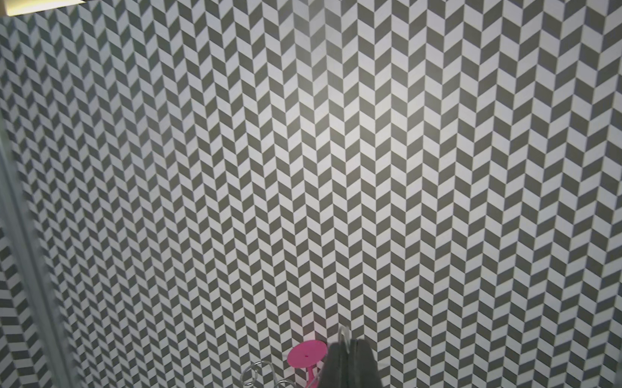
the spot at x=244, y=149 distance from lens:
43.4 cm
the spot at x=285, y=169 depth value:
42.3 cm
distance from camera to the spot at x=58, y=133:
51.3 cm
the spot at x=155, y=137 rearward offset from the spot at x=459, y=181:
9.8 cm
farther from viewpoint the spot at x=207, y=13 vs the spot at x=102, y=129:
the spot at x=102, y=129
true distance the spot at x=58, y=133 to the spot at x=102, y=129:
10.4 cm
